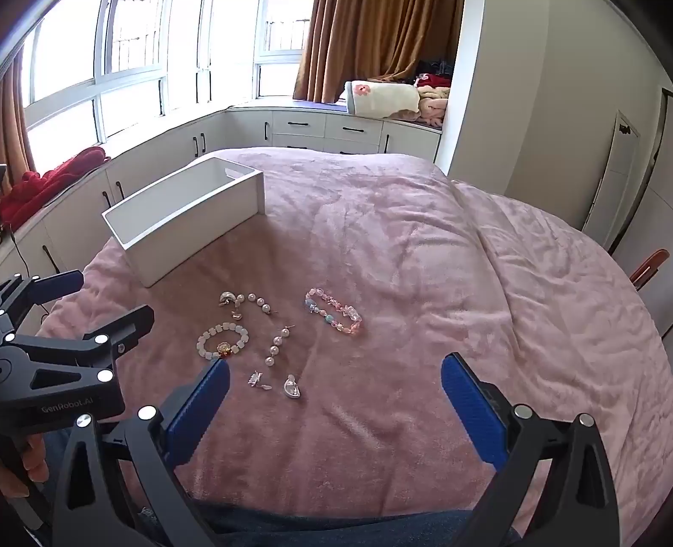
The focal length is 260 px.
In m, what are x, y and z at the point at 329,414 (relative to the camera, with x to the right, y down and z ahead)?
(-0.008, 0.157, 0.262)

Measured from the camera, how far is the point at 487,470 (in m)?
0.19

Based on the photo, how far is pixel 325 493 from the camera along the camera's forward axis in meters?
0.20

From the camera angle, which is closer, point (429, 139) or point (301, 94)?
point (429, 139)

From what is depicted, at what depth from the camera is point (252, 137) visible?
1569 mm

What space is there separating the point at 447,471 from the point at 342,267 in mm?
334

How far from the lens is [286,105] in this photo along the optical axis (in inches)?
58.33

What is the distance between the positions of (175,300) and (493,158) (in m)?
1.49

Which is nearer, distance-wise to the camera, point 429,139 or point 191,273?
point 191,273

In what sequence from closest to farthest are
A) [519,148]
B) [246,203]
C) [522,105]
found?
[246,203] → [522,105] → [519,148]

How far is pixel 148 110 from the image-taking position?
51.53 inches

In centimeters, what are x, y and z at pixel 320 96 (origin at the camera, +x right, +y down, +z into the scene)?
(-11.7, -133.9, 164.2)

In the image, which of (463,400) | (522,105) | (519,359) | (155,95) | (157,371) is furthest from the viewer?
(155,95)

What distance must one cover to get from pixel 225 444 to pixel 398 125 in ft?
5.55

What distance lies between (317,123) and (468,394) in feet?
5.64

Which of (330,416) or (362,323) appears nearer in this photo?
(330,416)

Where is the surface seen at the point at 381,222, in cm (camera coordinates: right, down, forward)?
(9.0, -10.2, 50.7)

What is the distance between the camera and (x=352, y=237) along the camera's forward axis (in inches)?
18.96

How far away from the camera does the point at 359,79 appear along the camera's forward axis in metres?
1.62

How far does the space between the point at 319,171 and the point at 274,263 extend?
35.0 cm

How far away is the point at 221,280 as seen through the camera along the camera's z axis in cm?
39.1

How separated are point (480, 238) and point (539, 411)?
37.5 centimetres

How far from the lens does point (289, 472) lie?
21.3cm
